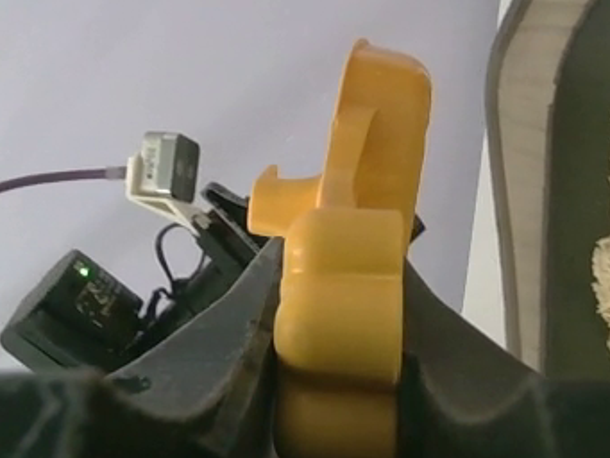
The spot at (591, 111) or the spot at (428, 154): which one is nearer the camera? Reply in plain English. The spot at (591, 111) is in front.
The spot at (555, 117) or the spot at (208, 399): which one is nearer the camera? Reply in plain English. The spot at (208, 399) is in front.
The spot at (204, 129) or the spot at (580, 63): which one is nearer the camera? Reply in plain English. The spot at (580, 63) is in front.
